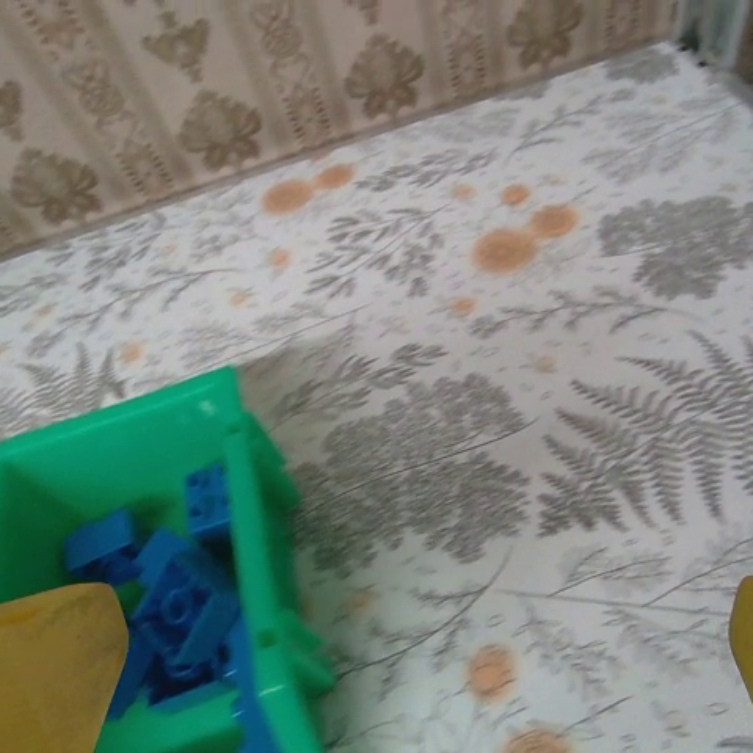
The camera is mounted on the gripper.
### right or left: where does the blue brick at pixel x=184, y=615 have to go to get to the green container at pixel x=50, y=479? Format: JSON
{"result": "left"}

### what sideways direction should the blue lego at pixel x=99, y=549 move in to be centred in the image horizontally? Format: JSON
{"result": "right"}

### Is the blue lego at pixel x=99, y=549 wider than 1 centimeter across? Format: JSON
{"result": true}

### Does the blue brick at pixel x=184, y=615 need to move down or up in the image so that it reaches the green container at pixel x=50, y=479? Format: JSON
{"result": "up"}

### Does the blue brick at pixel x=184, y=615 measure more than 2 centimeters in width? Format: JSON
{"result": true}

